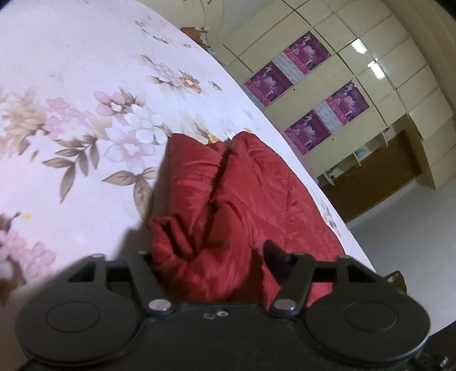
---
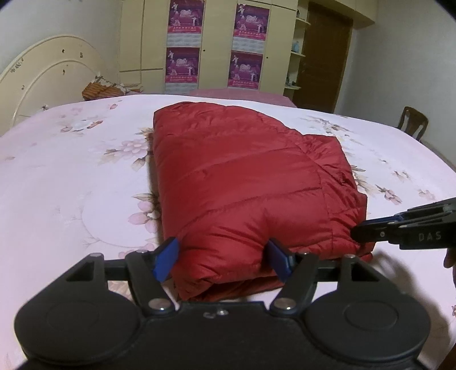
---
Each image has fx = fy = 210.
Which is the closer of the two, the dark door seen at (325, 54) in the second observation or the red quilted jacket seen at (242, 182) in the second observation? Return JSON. {"answer": "red quilted jacket"}
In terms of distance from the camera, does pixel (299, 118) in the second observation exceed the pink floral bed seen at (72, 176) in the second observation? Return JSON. {"answer": true}
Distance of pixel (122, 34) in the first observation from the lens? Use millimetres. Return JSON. {"answer_mm": 277}
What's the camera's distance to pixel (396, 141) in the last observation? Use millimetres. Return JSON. {"answer_mm": 630}
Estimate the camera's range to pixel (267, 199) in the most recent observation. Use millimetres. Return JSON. {"answer_mm": 137}
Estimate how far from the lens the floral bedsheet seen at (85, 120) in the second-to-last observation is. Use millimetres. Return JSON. {"answer_mm": 145}
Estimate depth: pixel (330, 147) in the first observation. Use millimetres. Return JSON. {"answer_mm": 2282}
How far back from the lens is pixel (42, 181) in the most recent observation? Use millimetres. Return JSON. {"answer_mm": 258}
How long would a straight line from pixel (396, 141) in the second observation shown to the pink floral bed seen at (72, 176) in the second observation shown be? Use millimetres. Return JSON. {"answer_mm": 1025}
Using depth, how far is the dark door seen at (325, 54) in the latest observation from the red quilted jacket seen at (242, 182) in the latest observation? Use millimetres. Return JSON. {"answer_mm": 3364}
